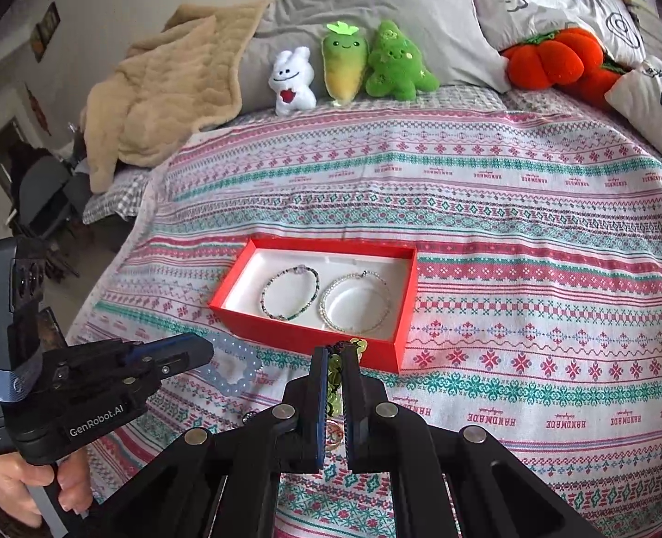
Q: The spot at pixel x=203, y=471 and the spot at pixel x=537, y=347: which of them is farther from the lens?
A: The spot at pixel x=537, y=347
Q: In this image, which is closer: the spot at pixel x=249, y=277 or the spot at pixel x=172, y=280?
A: The spot at pixel x=249, y=277
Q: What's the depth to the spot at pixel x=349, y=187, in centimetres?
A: 38.6 cm
